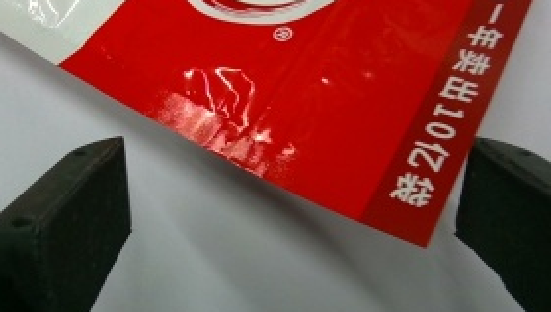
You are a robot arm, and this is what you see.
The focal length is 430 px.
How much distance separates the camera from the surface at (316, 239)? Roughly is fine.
About 11 cm.
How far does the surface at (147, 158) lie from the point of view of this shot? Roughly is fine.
The depth is 12 cm.
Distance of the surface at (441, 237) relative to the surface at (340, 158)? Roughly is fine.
Close to 4 cm.
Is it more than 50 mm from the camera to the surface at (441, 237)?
yes
